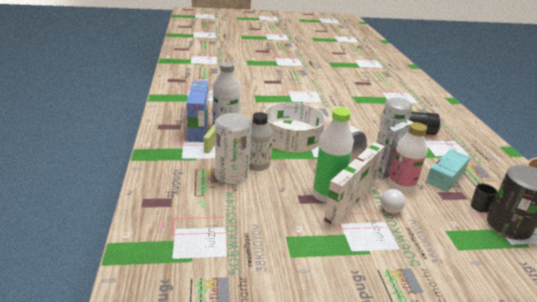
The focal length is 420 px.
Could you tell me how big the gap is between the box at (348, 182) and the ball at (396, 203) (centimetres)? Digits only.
3.4
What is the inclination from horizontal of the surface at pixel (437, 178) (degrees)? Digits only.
90
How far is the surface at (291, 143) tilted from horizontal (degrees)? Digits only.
89
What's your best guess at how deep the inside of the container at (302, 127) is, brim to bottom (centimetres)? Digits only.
4.8
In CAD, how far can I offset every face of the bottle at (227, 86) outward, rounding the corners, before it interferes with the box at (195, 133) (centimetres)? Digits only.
1.3
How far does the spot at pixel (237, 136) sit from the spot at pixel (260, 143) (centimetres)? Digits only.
8.1
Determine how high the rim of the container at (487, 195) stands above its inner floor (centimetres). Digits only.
3.8
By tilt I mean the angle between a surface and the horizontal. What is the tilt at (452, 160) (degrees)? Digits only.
0
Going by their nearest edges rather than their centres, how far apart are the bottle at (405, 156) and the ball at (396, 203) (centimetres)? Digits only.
4.6
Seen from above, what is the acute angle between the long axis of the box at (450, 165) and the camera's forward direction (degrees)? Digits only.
39
